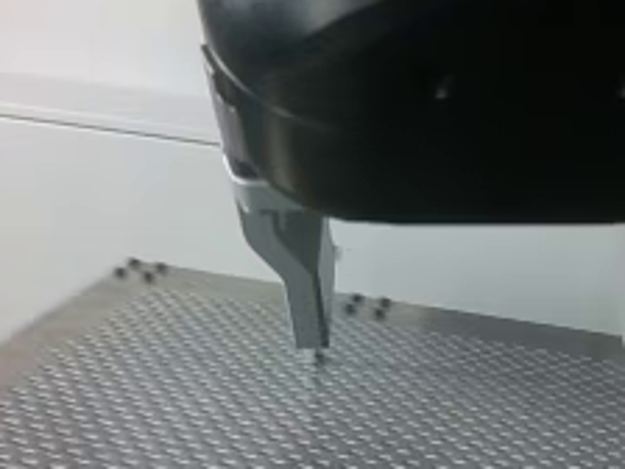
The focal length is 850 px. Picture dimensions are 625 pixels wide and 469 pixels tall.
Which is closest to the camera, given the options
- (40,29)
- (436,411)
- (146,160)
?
(436,411)

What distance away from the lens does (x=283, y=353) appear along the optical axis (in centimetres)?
73.5

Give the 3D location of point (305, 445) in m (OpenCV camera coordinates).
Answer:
(-0.005, 0.150, 0.598)

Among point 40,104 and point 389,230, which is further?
point 40,104

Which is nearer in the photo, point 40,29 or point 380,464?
point 380,464

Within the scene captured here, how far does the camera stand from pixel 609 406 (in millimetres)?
663

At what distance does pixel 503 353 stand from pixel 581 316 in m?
0.544

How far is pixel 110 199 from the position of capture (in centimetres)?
144.7

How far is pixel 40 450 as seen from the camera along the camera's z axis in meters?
0.584

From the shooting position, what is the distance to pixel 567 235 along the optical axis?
4.008 feet

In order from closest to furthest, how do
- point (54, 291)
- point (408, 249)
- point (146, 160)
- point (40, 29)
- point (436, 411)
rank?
point (436, 411), point (408, 249), point (146, 160), point (54, 291), point (40, 29)

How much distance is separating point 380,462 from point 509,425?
11.6cm

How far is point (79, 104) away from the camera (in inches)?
57.76

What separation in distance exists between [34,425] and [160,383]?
0.323ft

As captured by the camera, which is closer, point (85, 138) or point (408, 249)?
point (408, 249)

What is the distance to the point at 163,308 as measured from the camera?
819mm

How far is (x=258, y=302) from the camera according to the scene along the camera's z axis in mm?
837

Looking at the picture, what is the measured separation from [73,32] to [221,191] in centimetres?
47.8

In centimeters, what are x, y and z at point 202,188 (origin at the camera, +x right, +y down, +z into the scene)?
(-17.3, -7.2, 138.7)

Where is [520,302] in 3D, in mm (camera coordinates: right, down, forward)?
(317, 104, 1270)

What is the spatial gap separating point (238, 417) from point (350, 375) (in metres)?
0.110

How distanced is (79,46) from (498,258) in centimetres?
87.2

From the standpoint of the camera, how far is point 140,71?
1.616 m
